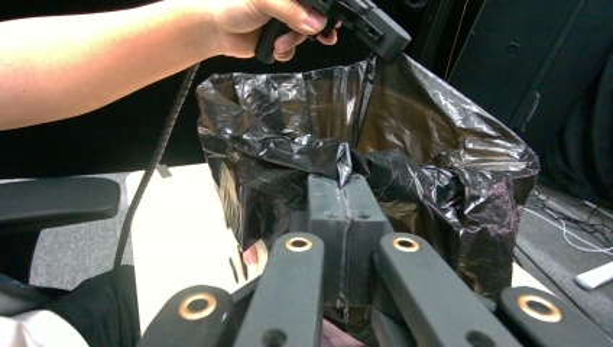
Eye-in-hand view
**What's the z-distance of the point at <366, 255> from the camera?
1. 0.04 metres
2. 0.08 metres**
2

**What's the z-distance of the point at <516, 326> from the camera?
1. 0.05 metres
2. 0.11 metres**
1

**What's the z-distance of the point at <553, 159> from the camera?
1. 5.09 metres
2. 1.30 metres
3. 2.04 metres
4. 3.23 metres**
3

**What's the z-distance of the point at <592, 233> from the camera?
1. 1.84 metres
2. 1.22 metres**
1

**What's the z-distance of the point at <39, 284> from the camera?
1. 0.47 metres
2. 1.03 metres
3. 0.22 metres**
2

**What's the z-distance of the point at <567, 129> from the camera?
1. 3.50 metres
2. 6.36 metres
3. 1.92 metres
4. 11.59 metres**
3

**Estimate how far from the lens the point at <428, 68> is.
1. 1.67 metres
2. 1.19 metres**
1

